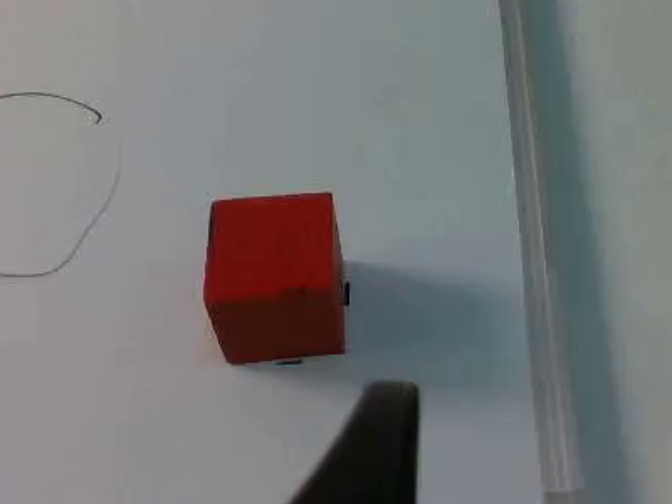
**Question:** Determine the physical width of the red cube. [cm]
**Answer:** 5.2

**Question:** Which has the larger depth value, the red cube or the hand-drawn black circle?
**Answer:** hand-drawn black circle

